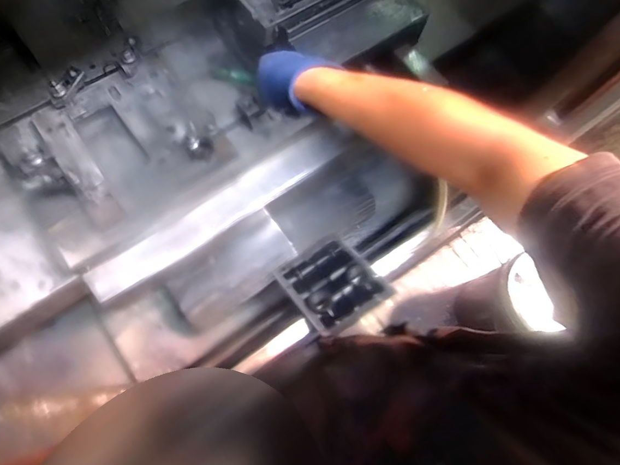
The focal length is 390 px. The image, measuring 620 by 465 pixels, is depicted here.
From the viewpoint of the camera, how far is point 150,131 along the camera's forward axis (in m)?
0.823

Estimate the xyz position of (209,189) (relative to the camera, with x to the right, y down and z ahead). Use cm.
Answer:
(-23.0, -9.9, 87.8)

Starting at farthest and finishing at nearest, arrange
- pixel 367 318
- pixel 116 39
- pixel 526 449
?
pixel 367 318 > pixel 116 39 > pixel 526 449

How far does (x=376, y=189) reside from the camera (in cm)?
122.8

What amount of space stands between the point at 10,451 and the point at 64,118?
0.742m

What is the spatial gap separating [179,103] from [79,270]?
434 millimetres

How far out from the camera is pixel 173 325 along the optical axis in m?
1.173

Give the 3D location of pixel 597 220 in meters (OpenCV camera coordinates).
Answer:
(0.174, -0.007, 0.259)

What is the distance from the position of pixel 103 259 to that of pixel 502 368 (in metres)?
0.798

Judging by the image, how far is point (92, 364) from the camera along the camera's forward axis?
1.179 metres

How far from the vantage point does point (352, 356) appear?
474 mm

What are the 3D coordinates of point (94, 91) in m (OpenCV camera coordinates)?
(-0.489, -0.318, 0.847)

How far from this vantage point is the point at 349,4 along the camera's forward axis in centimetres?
83.2

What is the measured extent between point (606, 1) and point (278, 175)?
1126mm

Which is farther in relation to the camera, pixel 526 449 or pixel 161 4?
pixel 161 4

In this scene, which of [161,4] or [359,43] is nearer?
[359,43]

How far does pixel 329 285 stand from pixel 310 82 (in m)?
0.596

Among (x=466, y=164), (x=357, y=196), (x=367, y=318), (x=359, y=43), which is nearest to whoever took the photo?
(x=466, y=164)

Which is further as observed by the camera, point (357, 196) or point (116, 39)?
point (357, 196)

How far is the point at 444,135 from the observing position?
1.154 ft

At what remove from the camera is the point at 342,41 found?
0.804 meters

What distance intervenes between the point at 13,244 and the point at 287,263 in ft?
2.073

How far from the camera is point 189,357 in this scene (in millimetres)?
1164
